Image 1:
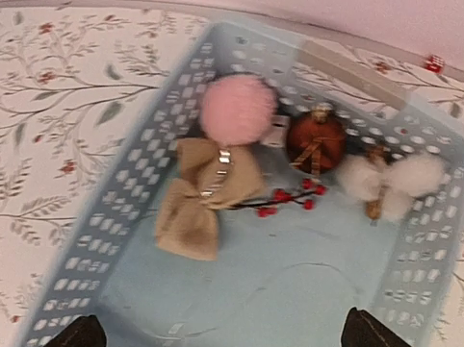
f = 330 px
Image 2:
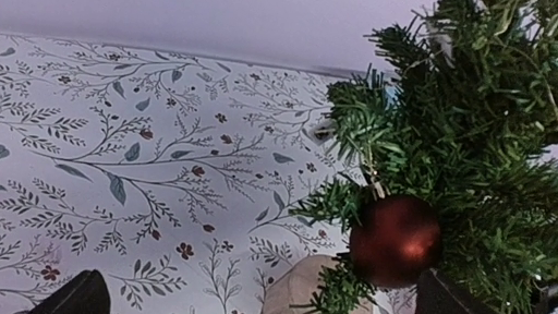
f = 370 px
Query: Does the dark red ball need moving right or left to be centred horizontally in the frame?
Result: Left
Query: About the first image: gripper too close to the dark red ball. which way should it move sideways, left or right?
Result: Left
